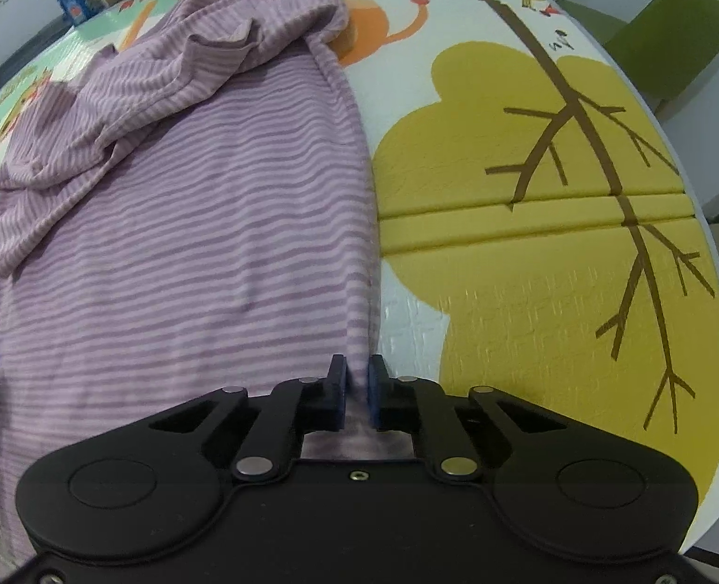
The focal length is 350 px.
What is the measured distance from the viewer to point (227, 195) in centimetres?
20.1

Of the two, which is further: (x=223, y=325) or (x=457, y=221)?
(x=457, y=221)

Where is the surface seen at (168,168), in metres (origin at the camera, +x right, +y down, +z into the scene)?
(-0.134, -0.086, 0.208)

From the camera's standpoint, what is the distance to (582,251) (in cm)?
19.9

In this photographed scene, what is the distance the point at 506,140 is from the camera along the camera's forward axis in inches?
8.69

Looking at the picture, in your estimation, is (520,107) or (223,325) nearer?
(223,325)

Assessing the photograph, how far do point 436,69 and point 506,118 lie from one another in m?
0.073

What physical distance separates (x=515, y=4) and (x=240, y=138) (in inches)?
14.72

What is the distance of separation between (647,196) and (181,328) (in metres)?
0.349

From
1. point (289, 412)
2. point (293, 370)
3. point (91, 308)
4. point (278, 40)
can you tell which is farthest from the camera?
point (278, 40)

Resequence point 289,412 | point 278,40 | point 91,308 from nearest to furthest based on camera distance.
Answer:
point 289,412, point 91,308, point 278,40

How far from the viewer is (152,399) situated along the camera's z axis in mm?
156

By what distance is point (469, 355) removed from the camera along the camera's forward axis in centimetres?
18.4

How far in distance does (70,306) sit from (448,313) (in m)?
0.253

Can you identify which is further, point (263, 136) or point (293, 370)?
point (263, 136)

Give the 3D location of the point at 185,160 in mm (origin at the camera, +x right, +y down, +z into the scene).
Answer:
(-121, -91, 209)

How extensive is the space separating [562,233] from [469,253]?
72 mm

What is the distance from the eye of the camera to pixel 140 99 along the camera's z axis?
199 mm

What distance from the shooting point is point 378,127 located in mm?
224

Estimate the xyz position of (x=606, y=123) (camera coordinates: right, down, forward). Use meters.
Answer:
(0.221, -0.152, 0.228)

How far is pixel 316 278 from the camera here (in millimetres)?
181

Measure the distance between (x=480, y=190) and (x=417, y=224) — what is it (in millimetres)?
51

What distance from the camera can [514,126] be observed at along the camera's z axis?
225 millimetres
